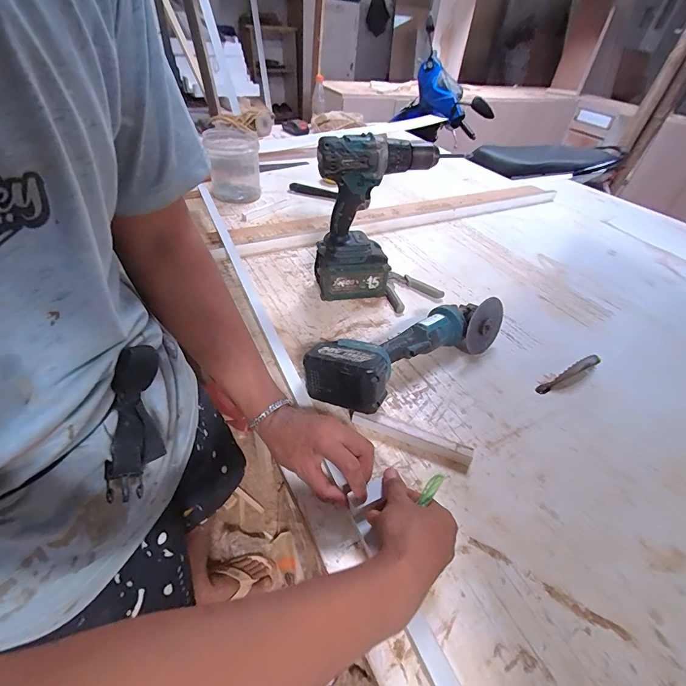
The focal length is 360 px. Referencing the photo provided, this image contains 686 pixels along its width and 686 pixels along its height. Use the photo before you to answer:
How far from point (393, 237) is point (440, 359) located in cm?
46.8

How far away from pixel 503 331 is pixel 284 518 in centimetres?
93.6

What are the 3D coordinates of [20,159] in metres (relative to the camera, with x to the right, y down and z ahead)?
(-0.150, -0.086, 0.167)

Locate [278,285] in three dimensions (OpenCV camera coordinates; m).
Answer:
(-0.135, -0.121, 0.749)

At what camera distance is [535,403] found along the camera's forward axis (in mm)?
559

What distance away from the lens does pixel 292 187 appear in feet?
3.826

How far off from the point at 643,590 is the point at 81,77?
63.3 centimetres

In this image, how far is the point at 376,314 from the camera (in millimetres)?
697

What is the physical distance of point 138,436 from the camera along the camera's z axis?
337mm

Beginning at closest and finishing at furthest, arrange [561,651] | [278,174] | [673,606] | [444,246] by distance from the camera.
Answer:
[561,651] → [673,606] → [444,246] → [278,174]

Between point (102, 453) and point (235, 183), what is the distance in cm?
96.4

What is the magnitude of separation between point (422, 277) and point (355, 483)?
586 mm

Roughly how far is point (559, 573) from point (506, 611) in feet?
0.258

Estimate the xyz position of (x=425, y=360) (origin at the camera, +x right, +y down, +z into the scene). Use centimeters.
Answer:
(14.1, 3.1, 60.8)

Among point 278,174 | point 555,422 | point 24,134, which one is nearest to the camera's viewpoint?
point 24,134

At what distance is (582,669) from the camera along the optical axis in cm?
32.3

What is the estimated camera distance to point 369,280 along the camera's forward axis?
709mm

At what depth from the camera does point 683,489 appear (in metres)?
0.472

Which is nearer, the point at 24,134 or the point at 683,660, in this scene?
the point at 24,134

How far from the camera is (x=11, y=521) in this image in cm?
26.9

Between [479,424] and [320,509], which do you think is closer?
[320,509]

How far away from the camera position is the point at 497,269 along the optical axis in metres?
0.894

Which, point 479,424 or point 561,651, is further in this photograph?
point 479,424
